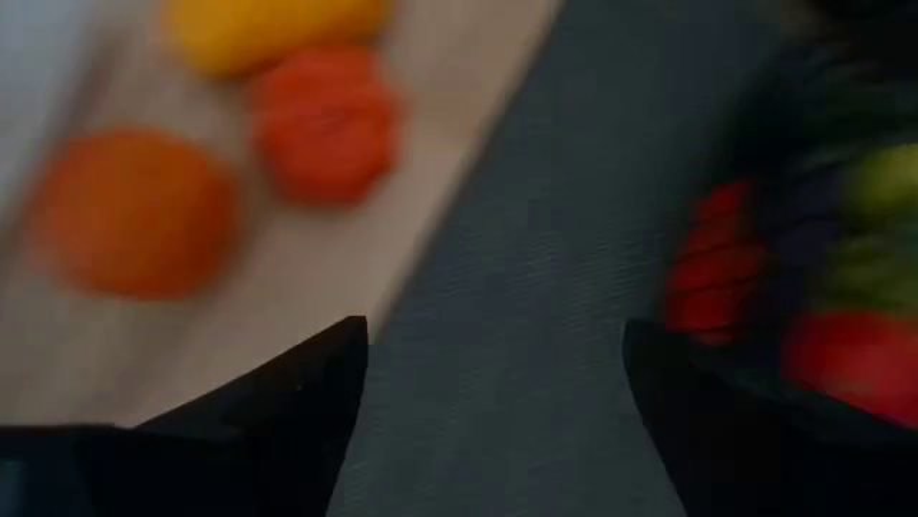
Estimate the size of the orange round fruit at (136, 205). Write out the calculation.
Physical size: about 6.8 cm
Edges: (119, 294), (151, 130)
Size in pixels = sqrt((151 - 119)^2 + (294 - 130)^2) = 167 px
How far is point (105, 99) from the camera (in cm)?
22.8
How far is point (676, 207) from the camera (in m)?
0.318
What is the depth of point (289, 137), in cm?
20.2
